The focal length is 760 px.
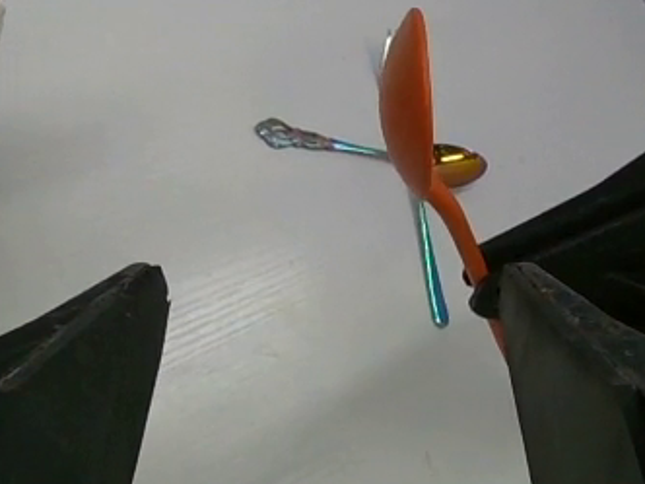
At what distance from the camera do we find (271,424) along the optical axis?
40.5cm

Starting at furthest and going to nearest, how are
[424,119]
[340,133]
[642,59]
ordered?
1. [642,59]
2. [340,133]
3. [424,119]

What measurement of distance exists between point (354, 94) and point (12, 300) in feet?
0.854

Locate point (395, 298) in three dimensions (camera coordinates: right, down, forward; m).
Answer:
(0.045, 0.034, 0.472)

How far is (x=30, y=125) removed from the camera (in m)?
0.400

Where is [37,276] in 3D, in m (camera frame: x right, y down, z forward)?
(-0.137, 0.016, 0.374)

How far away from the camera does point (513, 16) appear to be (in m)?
0.639

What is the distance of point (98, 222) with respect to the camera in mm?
398

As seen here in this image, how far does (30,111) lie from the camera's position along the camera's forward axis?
40.2 centimetres

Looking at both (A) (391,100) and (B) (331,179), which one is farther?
(B) (331,179)

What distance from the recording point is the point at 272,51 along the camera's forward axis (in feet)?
1.631

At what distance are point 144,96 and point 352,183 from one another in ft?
0.457

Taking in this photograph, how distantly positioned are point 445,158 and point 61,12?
25.8cm

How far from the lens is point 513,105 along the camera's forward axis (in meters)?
0.596

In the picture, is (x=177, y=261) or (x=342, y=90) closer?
(x=177, y=261)

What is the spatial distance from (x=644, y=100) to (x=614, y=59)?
0.154 ft

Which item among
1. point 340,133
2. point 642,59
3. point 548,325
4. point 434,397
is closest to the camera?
point 548,325

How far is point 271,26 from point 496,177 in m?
0.196

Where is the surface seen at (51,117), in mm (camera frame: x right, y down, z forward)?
(-144, -66, 407)

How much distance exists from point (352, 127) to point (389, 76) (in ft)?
1.123

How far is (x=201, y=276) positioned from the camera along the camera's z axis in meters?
0.415

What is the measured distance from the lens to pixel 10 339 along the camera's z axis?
10.5 cm

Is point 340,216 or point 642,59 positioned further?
point 642,59
